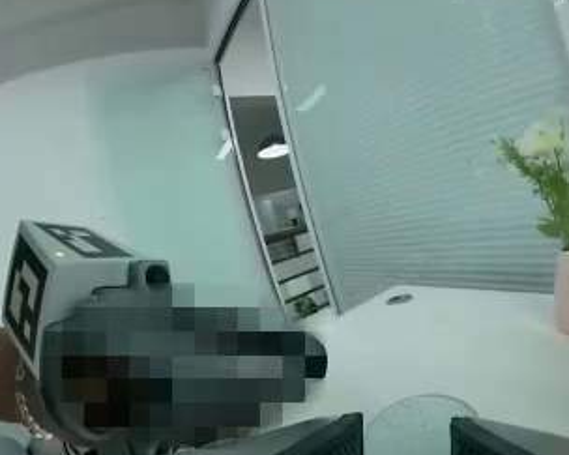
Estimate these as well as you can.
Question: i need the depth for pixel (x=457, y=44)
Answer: Roughly 0.53 meters.

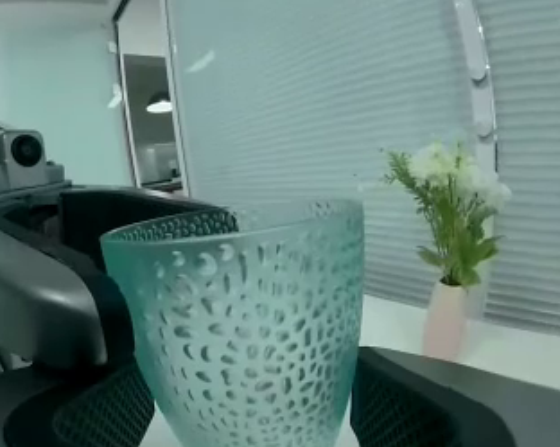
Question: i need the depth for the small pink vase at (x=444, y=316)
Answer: Roughly 0.32 meters.

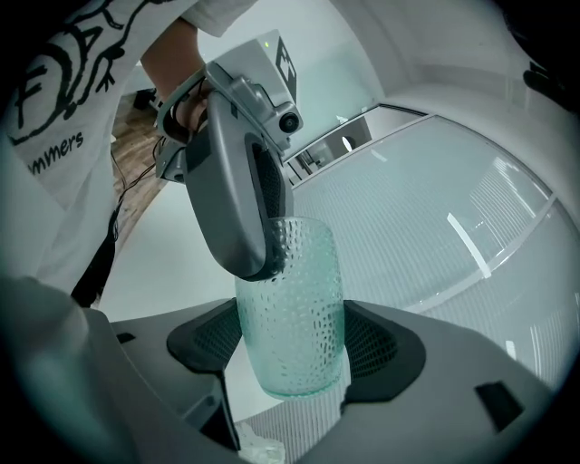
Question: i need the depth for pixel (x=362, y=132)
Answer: Roughly 1.63 meters.

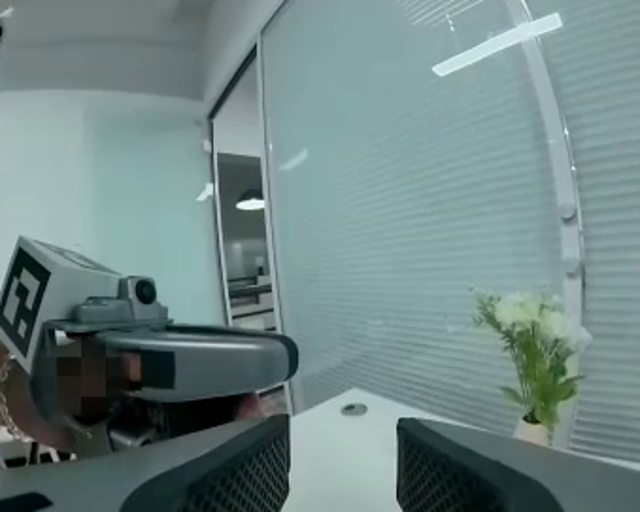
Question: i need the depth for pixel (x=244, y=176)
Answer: Roughly 2.21 meters.

